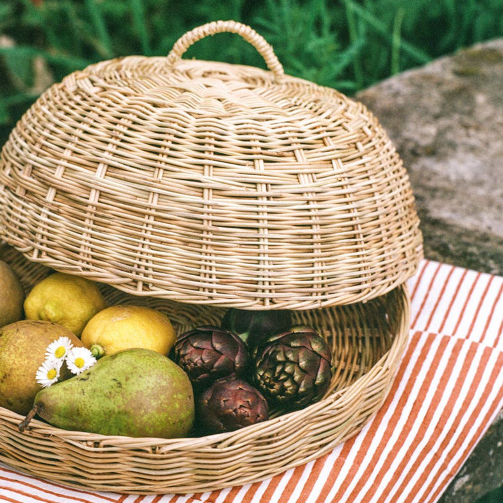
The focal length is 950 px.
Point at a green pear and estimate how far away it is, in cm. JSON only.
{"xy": [122, 398], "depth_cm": 62.9}
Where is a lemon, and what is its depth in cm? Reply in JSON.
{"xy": [128, 331], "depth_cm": 69.5}
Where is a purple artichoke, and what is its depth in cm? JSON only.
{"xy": [293, 368], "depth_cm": 69.5}
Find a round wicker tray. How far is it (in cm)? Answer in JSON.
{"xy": [176, 457], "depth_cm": 61.8}
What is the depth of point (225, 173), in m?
0.66
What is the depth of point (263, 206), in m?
0.66
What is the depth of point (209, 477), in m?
0.64
